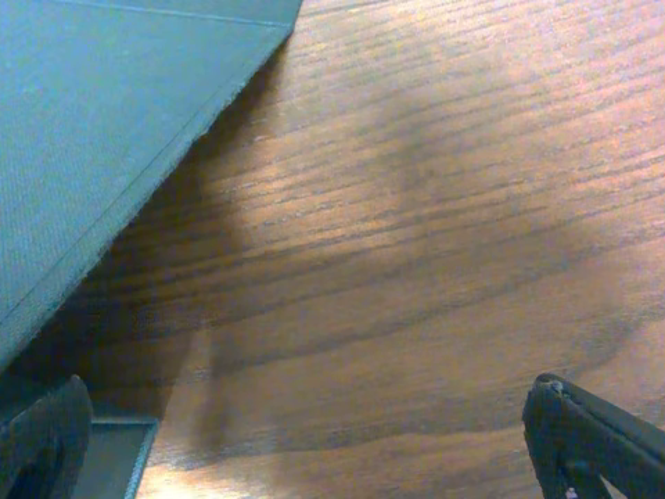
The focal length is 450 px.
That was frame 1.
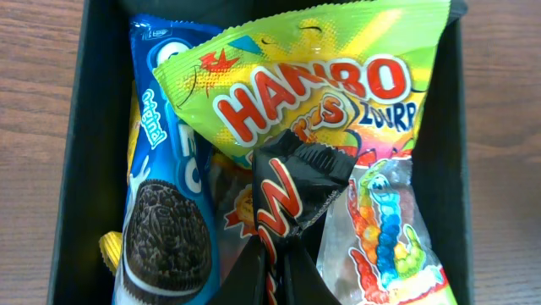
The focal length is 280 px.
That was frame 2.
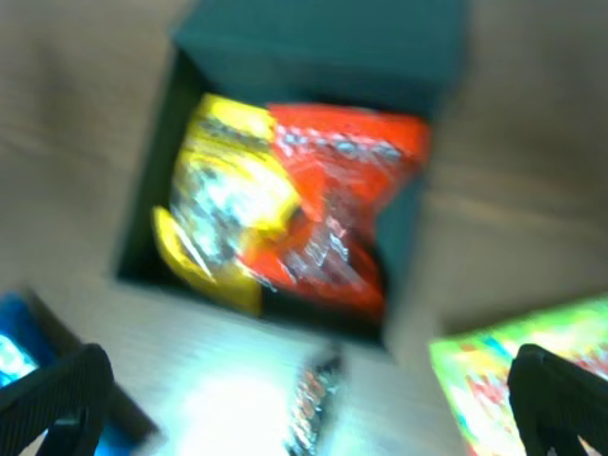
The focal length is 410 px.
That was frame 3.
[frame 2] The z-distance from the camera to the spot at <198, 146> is 12.4 centimetres.
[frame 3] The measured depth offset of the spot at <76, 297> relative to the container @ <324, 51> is 9.1 centimetres.
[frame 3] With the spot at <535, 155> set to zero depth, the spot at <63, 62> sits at 7.7 centimetres.
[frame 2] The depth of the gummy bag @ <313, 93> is 13.0 centimetres.
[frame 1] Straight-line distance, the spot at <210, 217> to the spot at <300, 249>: 3.8 centimetres.
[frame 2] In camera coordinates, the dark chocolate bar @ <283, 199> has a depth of 8.1 centimetres.
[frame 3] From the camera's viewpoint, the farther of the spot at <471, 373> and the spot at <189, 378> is the spot at <189, 378>.
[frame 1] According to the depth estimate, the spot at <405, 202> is 16.8 centimetres from the camera.
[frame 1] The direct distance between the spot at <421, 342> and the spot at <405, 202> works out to 5.1 centimetres.
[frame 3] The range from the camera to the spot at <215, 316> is 34.8 centimetres.
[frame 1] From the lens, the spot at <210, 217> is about 17.0 centimetres away.
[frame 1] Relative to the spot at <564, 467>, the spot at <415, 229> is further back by 7.7 centimetres.
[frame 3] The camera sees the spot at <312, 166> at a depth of 31.3 centimetres.
